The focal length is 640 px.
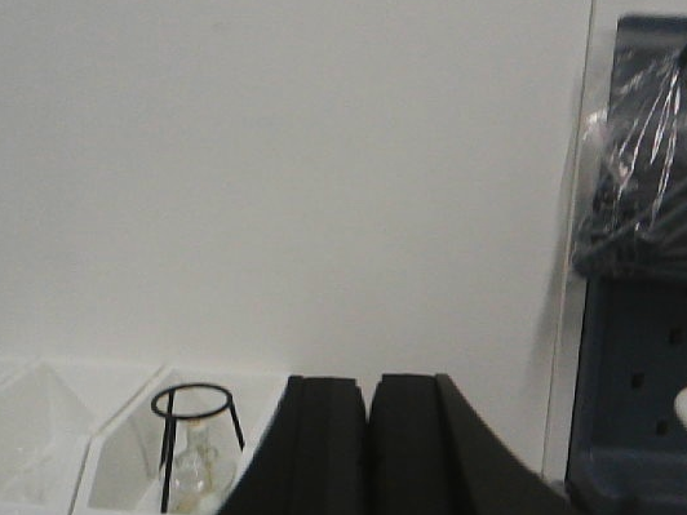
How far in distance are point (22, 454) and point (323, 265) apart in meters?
0.40

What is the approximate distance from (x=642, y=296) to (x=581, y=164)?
0.16 m

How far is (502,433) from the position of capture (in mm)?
773

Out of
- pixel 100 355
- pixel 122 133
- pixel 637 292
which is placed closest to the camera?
pixel 637 292

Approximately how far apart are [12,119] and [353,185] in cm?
39.9

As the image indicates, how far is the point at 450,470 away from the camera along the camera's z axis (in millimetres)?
89

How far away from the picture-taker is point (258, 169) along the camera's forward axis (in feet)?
2.42

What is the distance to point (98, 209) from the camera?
2.511 ft

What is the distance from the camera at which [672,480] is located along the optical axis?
2.227 feet

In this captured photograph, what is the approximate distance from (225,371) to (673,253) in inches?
20.28

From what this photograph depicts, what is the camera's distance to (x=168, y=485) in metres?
0.63

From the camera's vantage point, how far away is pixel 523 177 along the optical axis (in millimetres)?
710

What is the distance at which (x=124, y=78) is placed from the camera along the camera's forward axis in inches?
28.85

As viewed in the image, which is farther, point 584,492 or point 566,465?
point 566,465

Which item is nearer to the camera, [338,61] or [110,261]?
[338,61]

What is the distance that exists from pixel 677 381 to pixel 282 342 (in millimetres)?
450

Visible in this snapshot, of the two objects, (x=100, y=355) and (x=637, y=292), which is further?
(x=100, y=355)

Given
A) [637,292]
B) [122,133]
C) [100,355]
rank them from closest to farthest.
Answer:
[637,292], [122,133], [100,355]

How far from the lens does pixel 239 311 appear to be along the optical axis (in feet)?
2.54

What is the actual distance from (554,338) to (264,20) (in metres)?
0.49

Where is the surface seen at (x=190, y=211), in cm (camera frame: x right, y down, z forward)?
(-17.8, -5.4, 75.5)

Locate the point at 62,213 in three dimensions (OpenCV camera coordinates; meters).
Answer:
(-0.330, -0.052, 0.771)

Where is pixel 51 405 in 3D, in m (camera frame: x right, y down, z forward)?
(-0.354, 0.180, 0.799)
